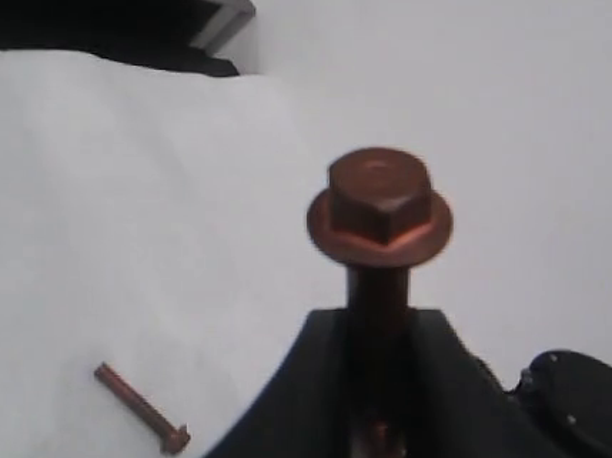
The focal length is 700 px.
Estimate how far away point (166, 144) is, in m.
0.640
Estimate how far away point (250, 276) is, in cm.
61.5
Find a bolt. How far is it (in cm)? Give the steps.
Location: (176, 438)
Edges: (100, 364), (183, 448)
Size in the image = √((183 - 100)² + (448 - 364)²) = 118 px
Real size ≈ 7.3 cm
Depth = focal length × real size / size in the image = 700 × 7.3 / 118 = 43.3 cm
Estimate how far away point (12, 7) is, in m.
0.606
